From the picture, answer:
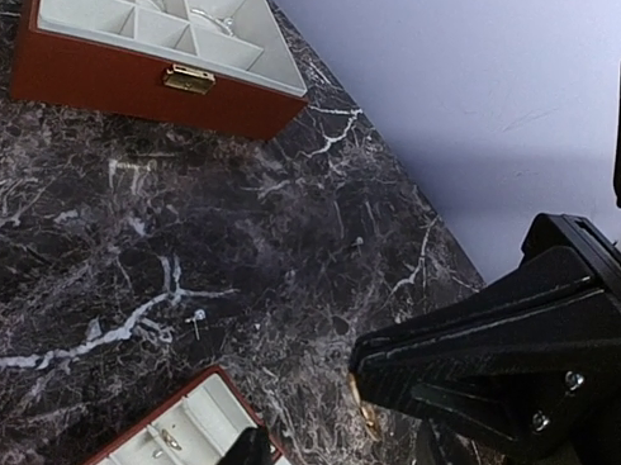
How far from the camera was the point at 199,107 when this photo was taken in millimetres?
313

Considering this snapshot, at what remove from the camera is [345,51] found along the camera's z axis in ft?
2.06

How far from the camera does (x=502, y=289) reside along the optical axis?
122 millimetres

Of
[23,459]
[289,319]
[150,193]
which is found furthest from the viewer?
[289,319]

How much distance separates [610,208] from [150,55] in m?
0.59

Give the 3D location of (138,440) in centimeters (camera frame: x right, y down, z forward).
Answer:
(-8.1, 9.8, 17.8)

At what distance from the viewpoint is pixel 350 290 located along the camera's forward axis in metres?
0.36

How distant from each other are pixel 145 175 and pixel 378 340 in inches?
8.55

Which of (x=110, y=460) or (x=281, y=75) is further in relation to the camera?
(x=281, y=75)

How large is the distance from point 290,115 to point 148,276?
0.19 metres

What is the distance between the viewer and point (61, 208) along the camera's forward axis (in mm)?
225

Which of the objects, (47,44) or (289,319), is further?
(289,319)

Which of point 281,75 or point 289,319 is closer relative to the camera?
point 289,319

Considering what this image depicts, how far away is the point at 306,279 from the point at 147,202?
0.13 metres

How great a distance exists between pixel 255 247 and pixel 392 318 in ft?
0.48

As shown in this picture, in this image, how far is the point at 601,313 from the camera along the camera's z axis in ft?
0.34

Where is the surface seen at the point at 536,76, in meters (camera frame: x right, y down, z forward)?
(0.302, -0.208, 0.502)

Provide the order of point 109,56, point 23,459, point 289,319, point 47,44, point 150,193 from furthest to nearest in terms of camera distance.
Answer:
point 289,319 > point 150,193 > point 109,56 > point 47,44 > point 23,459

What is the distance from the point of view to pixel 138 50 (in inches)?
9.64

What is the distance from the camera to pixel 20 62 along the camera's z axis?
0.21 meters

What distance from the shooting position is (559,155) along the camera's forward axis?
52.2 cm

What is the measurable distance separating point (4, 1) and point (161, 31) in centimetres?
13.7

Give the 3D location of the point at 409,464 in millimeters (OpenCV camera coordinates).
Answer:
(75, 182, 301)
